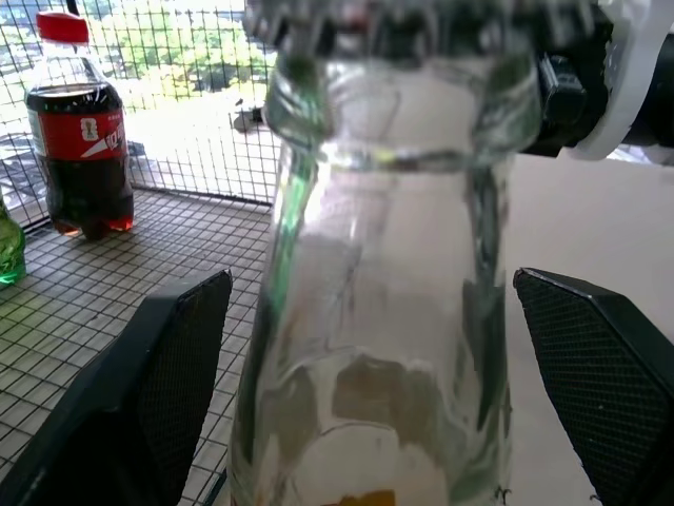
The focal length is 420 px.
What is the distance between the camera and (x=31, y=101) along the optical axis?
0.280 m

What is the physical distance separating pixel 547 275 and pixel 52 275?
311 mm

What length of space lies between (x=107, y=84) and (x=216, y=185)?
0.136m

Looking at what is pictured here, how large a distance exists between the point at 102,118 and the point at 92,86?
23mm

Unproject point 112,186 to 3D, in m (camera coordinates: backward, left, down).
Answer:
(-0.316, 0.171, -0.052)

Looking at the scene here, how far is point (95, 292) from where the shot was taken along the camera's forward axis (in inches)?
10.69

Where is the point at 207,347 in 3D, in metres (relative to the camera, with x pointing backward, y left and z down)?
(-0.080, 0.025, 0.018)

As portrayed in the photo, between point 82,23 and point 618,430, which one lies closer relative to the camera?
point 618,430

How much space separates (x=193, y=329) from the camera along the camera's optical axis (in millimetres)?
75

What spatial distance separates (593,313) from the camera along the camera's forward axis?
0.073m

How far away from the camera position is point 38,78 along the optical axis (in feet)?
0.927

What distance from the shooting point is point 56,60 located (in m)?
0.282

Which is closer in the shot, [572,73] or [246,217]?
[572,73]

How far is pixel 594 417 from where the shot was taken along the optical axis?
0.069m

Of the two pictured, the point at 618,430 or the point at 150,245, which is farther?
the point at 150,245

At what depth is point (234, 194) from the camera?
0.400 metres

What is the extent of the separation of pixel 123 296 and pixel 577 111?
10.44 inches
